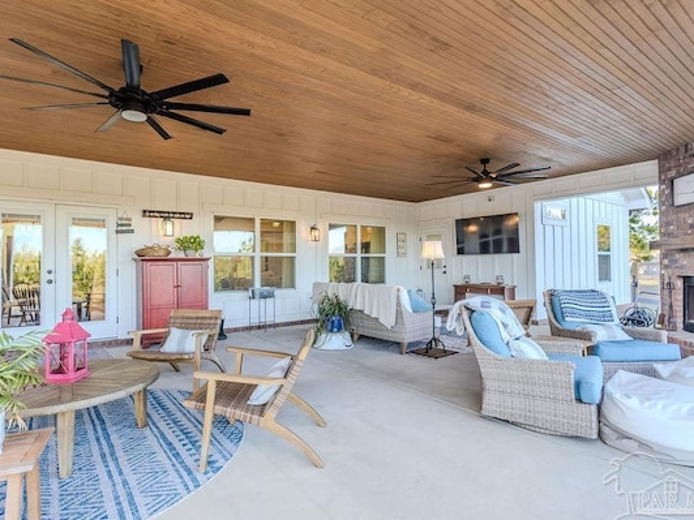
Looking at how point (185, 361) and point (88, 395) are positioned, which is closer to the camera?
point (88, 395)

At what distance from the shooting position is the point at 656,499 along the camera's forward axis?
2087 millimetres

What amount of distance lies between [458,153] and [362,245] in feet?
13.4

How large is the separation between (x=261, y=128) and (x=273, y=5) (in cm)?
223

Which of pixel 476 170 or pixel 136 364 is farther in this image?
pixel 476 170

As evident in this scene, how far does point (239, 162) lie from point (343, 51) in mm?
3516

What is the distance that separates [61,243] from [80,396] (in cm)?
433

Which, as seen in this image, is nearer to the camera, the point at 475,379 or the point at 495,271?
the point at 475,379

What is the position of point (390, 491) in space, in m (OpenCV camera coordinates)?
(0.23, 1.25, 2.12)

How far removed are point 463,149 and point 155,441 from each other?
4.98 m

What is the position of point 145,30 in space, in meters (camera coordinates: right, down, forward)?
(-1.37, -1.56, 2.63)

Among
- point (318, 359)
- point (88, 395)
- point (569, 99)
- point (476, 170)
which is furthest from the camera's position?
point (476, 170)

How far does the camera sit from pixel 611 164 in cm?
668

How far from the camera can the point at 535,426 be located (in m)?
2.90

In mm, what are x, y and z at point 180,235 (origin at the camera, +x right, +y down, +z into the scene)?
(-2890, -429, 6702)

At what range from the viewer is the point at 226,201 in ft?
23.8

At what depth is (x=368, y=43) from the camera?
9.41 ft

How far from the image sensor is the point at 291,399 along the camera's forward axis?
3.00 m

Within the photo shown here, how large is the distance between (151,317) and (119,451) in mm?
3545

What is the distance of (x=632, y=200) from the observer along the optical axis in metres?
10.8

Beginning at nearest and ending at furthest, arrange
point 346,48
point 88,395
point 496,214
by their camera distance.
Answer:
point 88,395
point 346,48
point 496,214

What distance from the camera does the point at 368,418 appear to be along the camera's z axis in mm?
3130

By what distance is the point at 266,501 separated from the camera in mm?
2025
